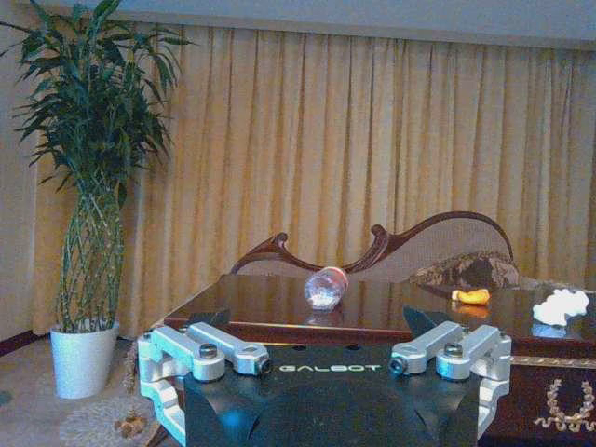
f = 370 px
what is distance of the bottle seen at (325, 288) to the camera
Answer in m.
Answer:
0.604 meters
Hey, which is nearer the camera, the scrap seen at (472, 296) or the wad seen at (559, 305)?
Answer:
the wad
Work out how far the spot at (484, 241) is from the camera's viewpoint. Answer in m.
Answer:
2.120 meters
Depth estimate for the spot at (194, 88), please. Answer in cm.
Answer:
267.3 centimeters
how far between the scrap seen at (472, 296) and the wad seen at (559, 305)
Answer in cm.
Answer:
15.6 centimeters
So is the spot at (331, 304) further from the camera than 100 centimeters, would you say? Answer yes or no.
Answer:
no
